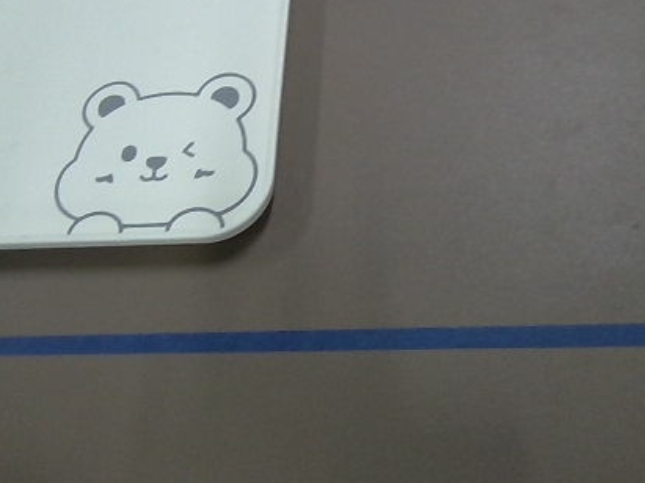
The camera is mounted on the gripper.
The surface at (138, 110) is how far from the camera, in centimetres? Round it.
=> Its depth is about 42 centimetres.
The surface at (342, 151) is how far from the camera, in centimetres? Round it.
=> Its depth is about 38 centimetres.
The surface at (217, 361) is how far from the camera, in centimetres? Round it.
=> Its depth is about 34 centimetres.
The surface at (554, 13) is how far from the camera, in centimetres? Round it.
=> Its depth is about 39 centimetres.
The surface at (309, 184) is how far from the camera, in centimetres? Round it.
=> Its depth is about 37 centimetres.
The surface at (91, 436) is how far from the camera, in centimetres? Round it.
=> Its depth is about 34 centimetres.
